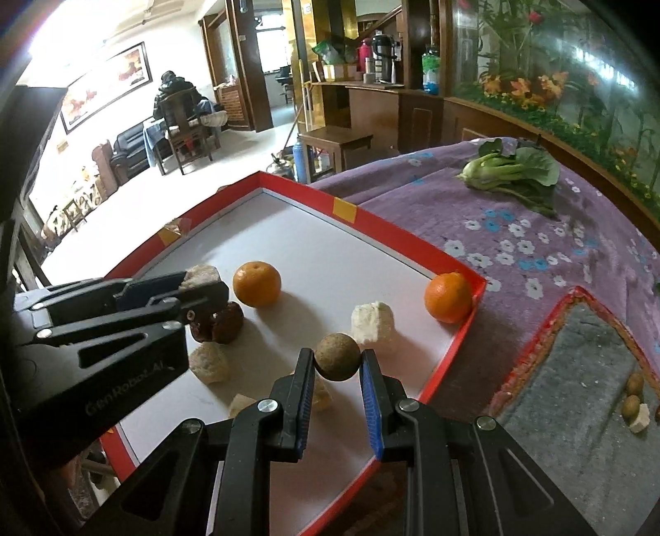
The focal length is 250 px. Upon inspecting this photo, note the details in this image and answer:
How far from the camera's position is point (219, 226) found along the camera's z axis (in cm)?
24.1

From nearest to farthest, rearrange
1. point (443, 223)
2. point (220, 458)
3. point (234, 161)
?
point (220, 458) < point (443, 223) < point (234, 161)

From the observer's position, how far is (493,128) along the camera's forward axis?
2.901 feet

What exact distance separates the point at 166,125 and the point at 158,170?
1.001 metres

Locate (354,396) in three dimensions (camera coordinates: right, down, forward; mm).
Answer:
(12, 59, 136)

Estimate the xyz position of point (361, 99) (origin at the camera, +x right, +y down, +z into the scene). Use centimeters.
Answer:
(17.8, -119.2, 122.9)

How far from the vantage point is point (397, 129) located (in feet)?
3.966

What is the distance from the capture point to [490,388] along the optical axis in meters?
0.136

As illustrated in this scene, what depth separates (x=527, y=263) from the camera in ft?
0.673

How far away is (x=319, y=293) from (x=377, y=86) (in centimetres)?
151.3

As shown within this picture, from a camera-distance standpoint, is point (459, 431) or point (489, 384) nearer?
point (459, 431)

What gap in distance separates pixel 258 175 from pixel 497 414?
0.317 meters

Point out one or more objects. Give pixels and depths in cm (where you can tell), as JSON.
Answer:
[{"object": "small brown round fruit", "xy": [337, 356], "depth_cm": 10.9}, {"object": "leafy green vegetable", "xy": [512, 173], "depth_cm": 27.0}, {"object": "grey mat", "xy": [585, 396]}, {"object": "purple flowered cloth", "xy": [507, 230], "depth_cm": 23.6}, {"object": "white chunk", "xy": [372, 322], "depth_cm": 14.0}]

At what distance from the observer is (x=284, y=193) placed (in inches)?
10.16

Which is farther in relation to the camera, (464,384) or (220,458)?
(464,384)

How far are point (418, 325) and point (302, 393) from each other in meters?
0.106

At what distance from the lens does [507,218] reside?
0.817ft

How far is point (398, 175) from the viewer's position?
30.6 centimetres
